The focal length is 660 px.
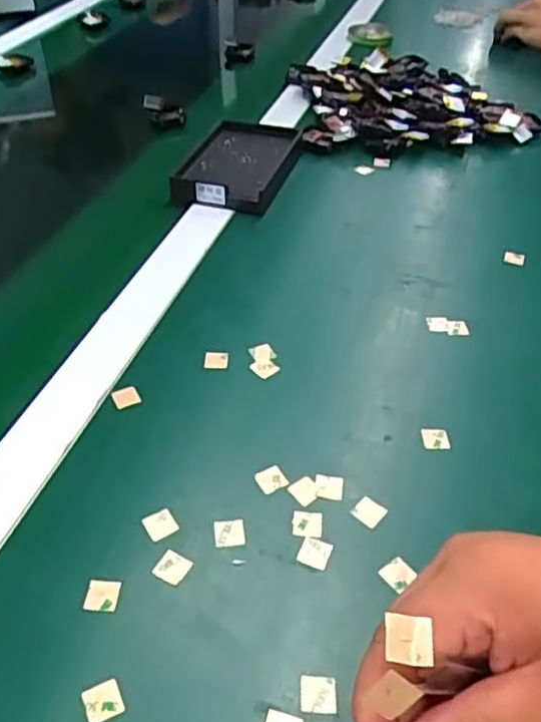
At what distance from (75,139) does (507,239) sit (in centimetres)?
124.8

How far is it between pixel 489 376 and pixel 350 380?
0.315 feet

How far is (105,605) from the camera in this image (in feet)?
1.047

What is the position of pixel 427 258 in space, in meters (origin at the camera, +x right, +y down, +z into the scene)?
(0.130, -0.085, 0.548)

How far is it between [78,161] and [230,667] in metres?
1.482

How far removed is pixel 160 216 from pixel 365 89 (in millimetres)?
268

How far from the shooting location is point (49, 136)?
1.481 meters

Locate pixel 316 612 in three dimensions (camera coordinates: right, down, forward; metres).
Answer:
(0.022, 0.122, 0.319)

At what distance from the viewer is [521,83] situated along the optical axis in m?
0.848

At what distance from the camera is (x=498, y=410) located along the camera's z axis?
0.423 m

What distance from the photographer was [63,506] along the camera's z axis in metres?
0.357

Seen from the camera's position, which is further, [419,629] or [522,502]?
[522,502]

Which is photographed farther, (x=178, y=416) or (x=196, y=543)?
(x=178, y=416)

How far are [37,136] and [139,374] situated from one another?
123.3 cm

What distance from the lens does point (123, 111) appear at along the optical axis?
1.567 m

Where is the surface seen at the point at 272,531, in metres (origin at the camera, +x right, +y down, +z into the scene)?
(0.001, 0.091, 0.352)

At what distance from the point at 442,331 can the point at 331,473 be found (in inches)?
6.18

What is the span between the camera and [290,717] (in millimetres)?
284

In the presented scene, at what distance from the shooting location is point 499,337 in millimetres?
476

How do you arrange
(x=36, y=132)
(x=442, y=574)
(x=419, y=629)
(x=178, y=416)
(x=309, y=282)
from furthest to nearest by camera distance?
1. (x=36, y=132)
2. (x=309, y=282)
3. (x=178, y=416)
4. (x=442, y=574)
5. (x=419, y=629)

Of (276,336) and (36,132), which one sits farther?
(36,132)

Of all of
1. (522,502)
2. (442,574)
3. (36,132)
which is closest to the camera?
(442,574)

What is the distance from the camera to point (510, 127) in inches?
27.51
